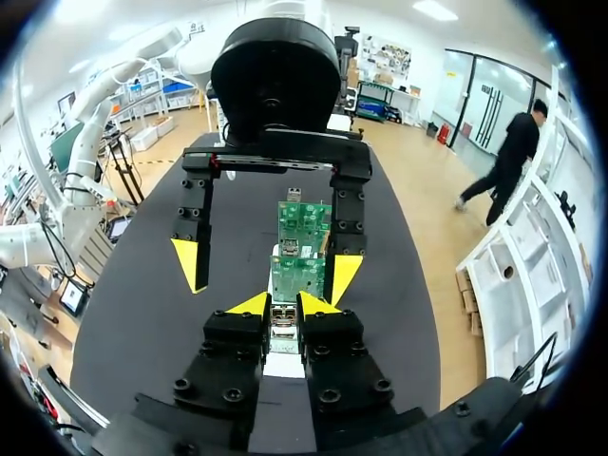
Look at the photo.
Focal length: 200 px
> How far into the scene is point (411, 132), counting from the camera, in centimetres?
312.4 centimeters
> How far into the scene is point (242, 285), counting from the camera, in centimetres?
31.3 centimeters
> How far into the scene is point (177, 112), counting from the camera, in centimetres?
352.5 centimeters
